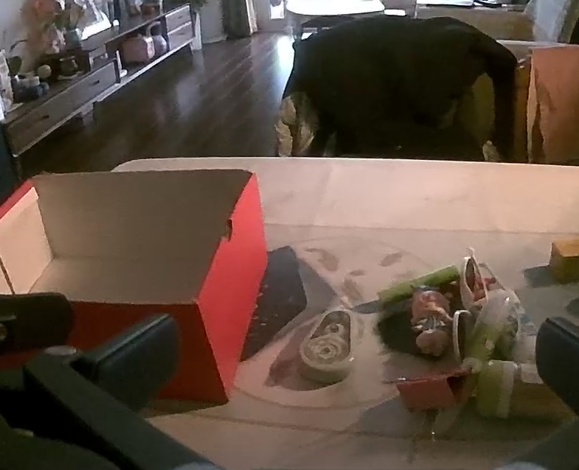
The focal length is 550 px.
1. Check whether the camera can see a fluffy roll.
No
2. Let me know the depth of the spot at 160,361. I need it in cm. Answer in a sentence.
The estimated depth of the spot at 160,361 from the camera is 12.1 centimeters.
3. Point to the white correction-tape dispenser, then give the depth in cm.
327,345, 45.9 centimeters
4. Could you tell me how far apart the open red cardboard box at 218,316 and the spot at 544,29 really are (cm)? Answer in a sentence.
The Euclidean distance from the open red cardboard box at 218,316 to the spot at 544,29 measures 223.1 centimeters.
